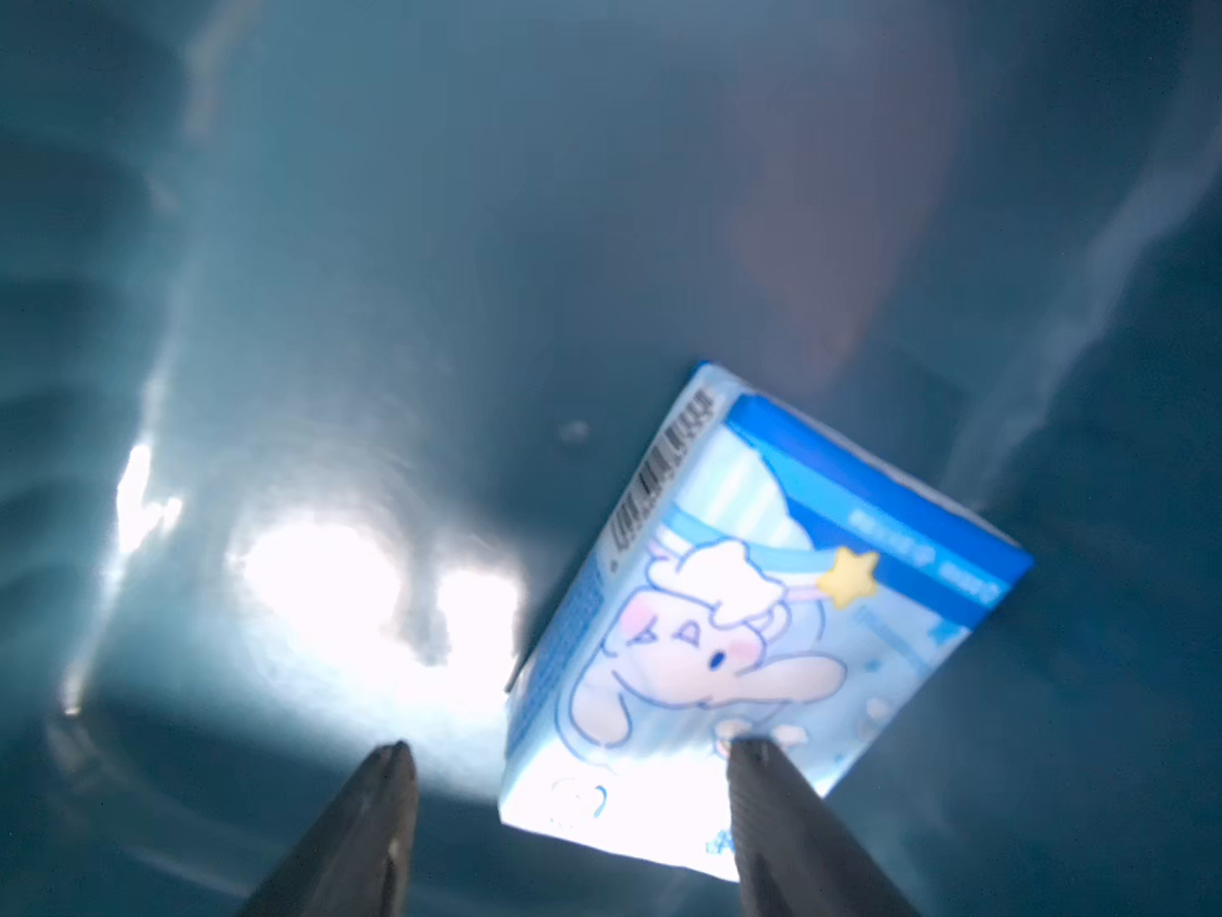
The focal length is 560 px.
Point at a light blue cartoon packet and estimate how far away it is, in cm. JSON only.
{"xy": [783, 584], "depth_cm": 8.1}
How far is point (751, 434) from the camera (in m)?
0.074
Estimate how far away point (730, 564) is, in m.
0.080
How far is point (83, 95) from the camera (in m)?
0.068
